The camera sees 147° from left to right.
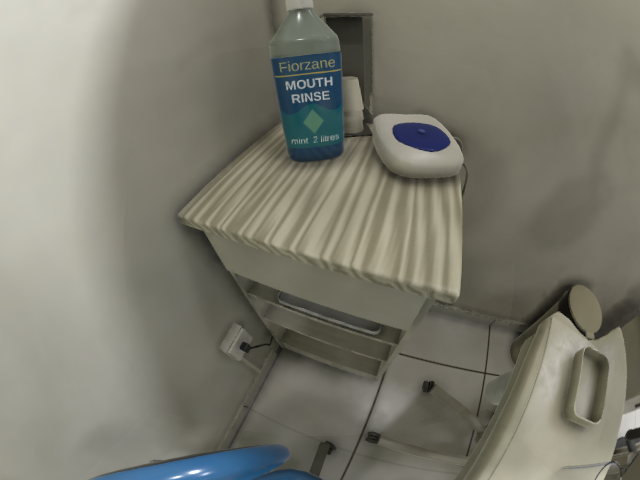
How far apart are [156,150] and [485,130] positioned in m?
0.663

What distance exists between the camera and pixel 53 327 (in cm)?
18.8

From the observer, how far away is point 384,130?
409mm

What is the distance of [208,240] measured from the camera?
19.40 inches

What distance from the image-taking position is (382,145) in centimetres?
39.8

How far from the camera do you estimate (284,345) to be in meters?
0.973

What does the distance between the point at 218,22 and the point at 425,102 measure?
468mm

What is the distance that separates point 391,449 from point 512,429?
27.72 inches

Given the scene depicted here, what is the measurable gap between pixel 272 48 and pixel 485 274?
0.918 meters

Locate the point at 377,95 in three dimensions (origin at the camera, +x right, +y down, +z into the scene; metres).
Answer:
(0.135, -0.339, 0.507)

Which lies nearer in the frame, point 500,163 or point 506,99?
point 506,99

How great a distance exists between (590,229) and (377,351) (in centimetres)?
77.0

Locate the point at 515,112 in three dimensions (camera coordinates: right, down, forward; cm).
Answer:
(43.2, -28.2, 38.1)

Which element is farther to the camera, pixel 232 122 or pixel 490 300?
pixel 490 300

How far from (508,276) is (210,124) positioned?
1005 mm

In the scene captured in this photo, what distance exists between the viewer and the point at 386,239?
1.026ft

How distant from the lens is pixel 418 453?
1.913ft

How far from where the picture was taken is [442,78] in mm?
413

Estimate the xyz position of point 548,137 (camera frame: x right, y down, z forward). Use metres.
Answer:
(0.530, -0.238, 0.370)

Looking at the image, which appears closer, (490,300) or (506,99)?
(506,99)

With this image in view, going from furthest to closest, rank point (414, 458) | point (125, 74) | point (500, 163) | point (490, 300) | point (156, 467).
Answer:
point (490, 300), point (414, 458), point (500, 163), point (125, 74), point (156, 467)

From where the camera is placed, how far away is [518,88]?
1.115 feet

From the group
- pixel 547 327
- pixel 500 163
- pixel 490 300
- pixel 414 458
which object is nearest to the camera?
pixel 547 327
